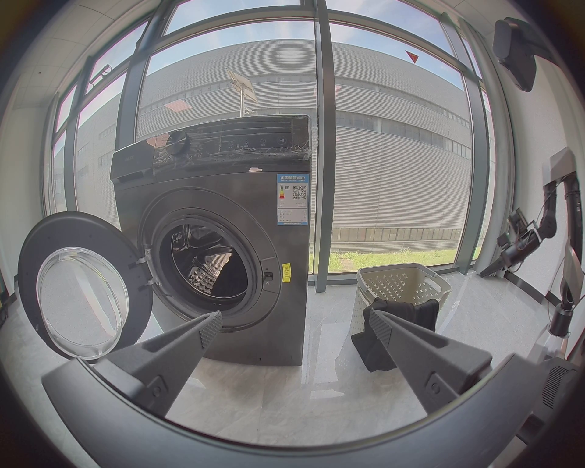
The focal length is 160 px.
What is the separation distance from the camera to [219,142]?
0.940 ft

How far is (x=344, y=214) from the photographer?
3.209ft

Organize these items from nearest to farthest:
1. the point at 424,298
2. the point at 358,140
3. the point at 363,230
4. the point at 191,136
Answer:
the point at 191,136
the point at 424,298
the point at 358,140
the point at 363,230

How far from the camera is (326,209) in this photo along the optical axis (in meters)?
0.857

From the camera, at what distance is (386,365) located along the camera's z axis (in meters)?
0.397

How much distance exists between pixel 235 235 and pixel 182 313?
379 millimetres

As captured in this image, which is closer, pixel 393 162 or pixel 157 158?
pixel 157 158

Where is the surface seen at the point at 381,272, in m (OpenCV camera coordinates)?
(0.409, 0.179, 0.660)

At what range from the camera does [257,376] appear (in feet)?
1.613

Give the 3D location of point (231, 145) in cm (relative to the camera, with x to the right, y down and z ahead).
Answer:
(-12.6, -18.2, 28.8)

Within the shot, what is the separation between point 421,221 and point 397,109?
2.706 feet

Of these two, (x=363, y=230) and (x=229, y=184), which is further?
(x=363, y=230)

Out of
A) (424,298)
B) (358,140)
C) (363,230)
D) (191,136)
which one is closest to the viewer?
(191,136)

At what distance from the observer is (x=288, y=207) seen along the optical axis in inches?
13.24

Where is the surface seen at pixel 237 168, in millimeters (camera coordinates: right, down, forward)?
(-115, -137, 306)

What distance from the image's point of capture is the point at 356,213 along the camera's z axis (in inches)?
38.51

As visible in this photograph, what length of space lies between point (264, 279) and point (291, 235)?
0.143m

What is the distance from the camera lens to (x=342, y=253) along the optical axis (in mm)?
1084

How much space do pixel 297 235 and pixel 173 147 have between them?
13.86 inches

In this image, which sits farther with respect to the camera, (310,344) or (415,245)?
(415,245)

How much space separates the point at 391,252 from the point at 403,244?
12.2 cm

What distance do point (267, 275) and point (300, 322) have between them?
19.0 centimetres

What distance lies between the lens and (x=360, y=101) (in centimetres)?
72.3
